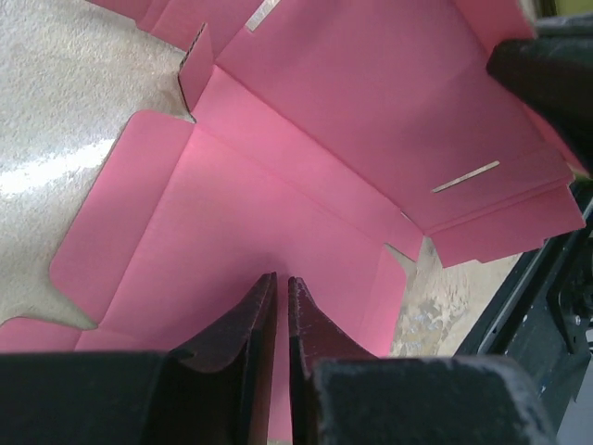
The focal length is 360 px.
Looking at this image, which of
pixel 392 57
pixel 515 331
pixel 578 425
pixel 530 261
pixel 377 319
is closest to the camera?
pixel 392 57

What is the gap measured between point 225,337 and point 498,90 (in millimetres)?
125

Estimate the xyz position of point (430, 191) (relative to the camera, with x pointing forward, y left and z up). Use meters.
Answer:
(0.184, -0.065, 0.017)

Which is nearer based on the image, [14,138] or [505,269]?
[14,138]

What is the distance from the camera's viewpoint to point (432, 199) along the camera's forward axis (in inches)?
7.47

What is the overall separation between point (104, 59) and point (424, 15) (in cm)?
10.7

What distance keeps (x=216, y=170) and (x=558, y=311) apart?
0.338m

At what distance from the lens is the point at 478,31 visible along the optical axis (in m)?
0.114

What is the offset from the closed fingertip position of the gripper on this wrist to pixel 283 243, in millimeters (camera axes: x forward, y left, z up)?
(11, 0, 17)

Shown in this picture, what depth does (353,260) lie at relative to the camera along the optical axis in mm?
184

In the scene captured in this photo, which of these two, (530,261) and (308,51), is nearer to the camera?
(308,51)

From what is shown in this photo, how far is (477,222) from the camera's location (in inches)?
7.66

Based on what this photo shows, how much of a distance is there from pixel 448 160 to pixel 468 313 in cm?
13.6

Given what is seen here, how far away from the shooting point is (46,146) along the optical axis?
4.32 inches

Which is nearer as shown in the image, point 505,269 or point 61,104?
point 61,104

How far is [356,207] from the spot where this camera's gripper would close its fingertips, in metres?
0.062

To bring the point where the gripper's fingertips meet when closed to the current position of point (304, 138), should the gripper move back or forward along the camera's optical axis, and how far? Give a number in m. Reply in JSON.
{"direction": "forward", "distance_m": 0.020}

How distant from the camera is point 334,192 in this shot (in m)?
0.177

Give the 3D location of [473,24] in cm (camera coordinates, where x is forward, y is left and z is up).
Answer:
(11.3, -5.4, 6.3)

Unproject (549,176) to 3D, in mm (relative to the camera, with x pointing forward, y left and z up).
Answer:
(156, -108, 21)

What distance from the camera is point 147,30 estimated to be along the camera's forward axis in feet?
0.421

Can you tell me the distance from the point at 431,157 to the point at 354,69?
56 mm

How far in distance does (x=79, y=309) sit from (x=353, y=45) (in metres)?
0.127

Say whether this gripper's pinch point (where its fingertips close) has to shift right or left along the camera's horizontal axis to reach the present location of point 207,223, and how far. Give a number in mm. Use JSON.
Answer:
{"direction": "left", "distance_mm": 28}

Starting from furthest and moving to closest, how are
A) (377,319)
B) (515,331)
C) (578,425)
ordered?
(578,425) → (515,331) → (377,319)

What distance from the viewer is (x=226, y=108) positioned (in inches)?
5.74

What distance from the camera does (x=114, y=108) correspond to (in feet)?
0.399
